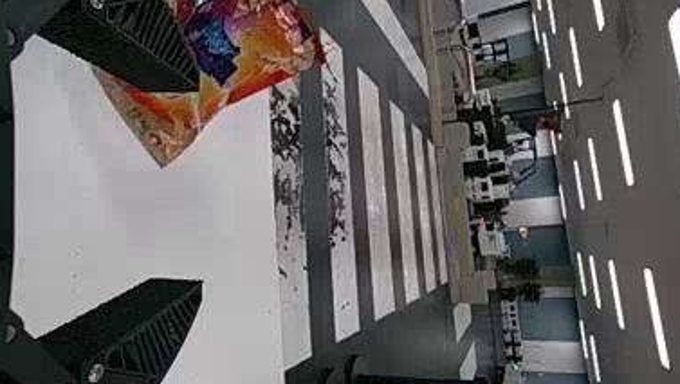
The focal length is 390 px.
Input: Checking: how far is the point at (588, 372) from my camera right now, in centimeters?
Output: Roughly 1136.5 centimeters.
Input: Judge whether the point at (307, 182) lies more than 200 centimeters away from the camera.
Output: yes
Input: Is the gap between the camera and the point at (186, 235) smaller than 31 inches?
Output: yes
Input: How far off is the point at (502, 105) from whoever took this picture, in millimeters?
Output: About 13823 millimeters from the camera.
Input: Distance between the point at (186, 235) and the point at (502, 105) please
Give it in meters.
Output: roughly 14.882 meters
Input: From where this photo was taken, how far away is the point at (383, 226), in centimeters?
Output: Close to 367.7 centimeters.
